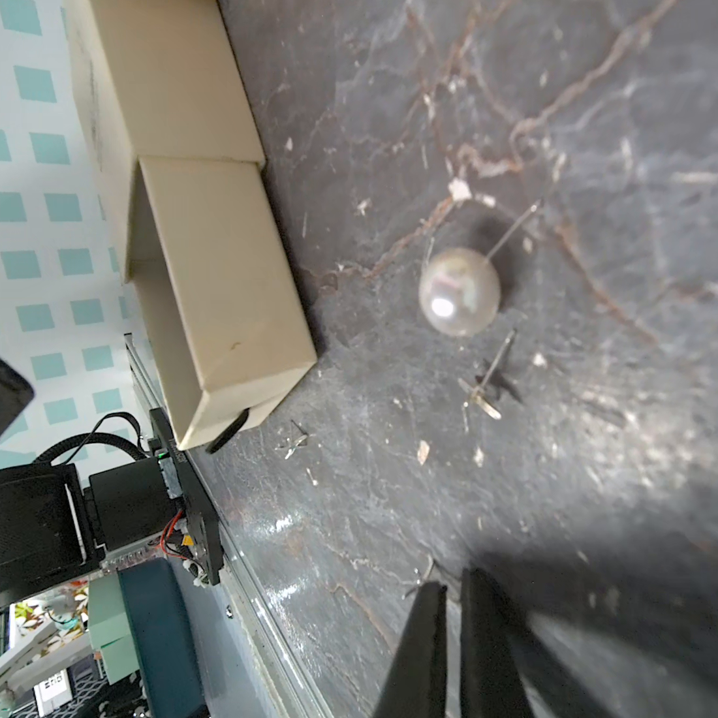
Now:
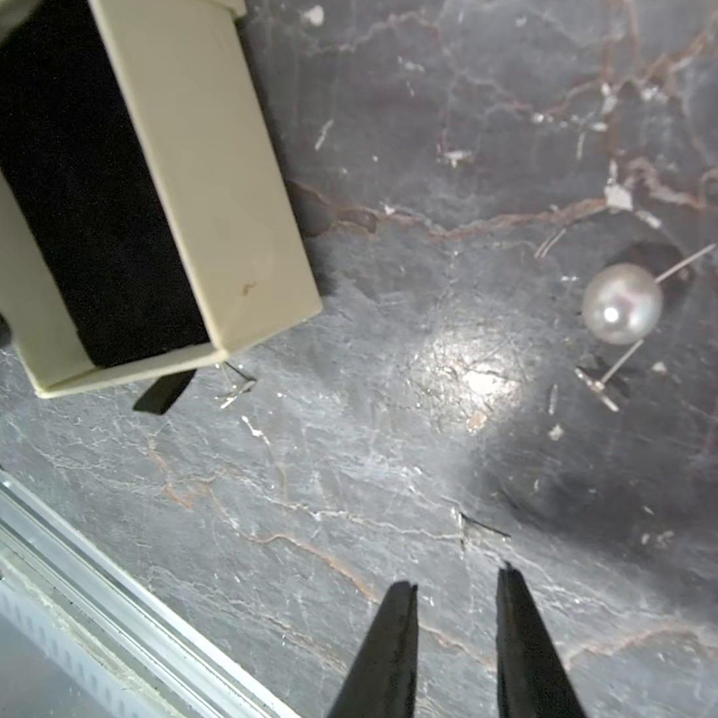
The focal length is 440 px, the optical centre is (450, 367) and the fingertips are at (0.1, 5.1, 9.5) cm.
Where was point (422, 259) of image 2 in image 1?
[363, 301]
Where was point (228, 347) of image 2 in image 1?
[207, 388]
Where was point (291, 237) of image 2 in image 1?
[290, 308]
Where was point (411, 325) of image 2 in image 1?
[369, 363]
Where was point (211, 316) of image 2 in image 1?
[199, 367]
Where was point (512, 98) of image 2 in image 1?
[380, 142]
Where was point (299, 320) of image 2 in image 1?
[297, 372]
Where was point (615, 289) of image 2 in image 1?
[437, 276]
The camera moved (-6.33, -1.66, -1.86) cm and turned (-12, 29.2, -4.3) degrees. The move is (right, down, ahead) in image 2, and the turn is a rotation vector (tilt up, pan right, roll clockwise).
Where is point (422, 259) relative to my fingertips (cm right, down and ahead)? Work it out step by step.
In image 1: (363, 301)
Lens distortion: small
Corrected for the turn = (363, 301) rotated by (12, -29.2, 4.3) degrees = (69, 145)
Shift in x = 69 − 422 = -353 px
Pixels from centre = 69 − 450 = -381 px
Depth = (focal length × move right − pixels from centre × move ahead) ÷ shift = (440 × (-6.33) − (-381) × (-1.86)) ÷ (-353) = (-2785.2 − 708.66) ÷ (-353) = -3493.86 ÷ (-353) = 9.9 cm
Right of the camera = (x − centre x) × depth ÷ focal length = (422 − 450) × 9.9 ÷ 440 = -0.6 cm
Down from the camera = (y − centre y) × depth ÷ focal length = (259 − 367) × 9.9 ÷ 440 = -2.4 cm
From the fingertips = (right, down, depth) − fingertips = (-0.6, -2.4, 9.9) − (0.1, 5.1, 9.5) = (-0.7, -7.5, 0.4) cm
Between the fingers? no
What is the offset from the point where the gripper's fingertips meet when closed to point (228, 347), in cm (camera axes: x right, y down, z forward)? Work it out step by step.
In image 1: (207, 388)
Lens distortion: small
Corrected for the turn = (207, 388) rotated by (12, -29.2, 4.3) degrees = (-269, 231)
Shift in x = -269 − 228 = -497 px
Pixels from centre = -269 − 450 = -719 px
Depth = (focal length × move right − pixels from centre × move ahead) ÷ shift = (440 × (-6.33) − (-719) × (-1.86)) ÷ (-497) = (-2785.2 − 1337.34) ÷ (-497) = -4122.54 ÷ (-497) = 8.3 cm
Right of the camera = (x − centre x) × depth ÷ focal length = (228 − 450) × 8.3 ÷ 440 = -4.2 cm
Down from the camera = (y − centre y) × depth ÷ focal length = (347 − 367) × 8.3 ÷ 440 = -0.4 cm
From the fingertips = (right, down, depth) − fingertips = (-4.2, -0.4, 8.3) − (0.1, 5.1, 9.5) = (-4.3, -5.5, -1.2) cm
Between the fingers? no
